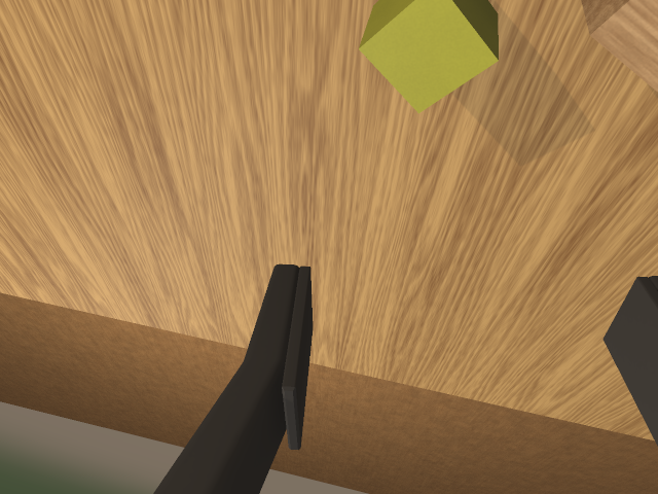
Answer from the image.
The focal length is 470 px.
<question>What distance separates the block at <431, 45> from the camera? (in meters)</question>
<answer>0.137 m.</answer>
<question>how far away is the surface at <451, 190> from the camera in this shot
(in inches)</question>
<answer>8.5 in.</answer>
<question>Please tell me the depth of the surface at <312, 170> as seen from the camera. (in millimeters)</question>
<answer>225 mm.</answer>
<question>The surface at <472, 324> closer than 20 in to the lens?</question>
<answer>Yes.</answer>
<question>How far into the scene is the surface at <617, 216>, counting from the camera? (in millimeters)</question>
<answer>207 mm.</answer>
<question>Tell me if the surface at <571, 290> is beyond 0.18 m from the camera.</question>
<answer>Yes.</answer>
